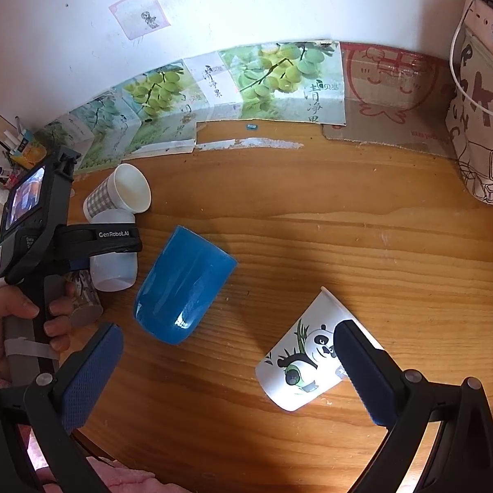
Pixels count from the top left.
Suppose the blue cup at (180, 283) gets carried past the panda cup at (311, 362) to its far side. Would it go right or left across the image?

right

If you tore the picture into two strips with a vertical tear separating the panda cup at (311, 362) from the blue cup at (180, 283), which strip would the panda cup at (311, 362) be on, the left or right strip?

right

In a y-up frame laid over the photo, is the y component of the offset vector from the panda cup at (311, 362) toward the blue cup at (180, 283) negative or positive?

positive

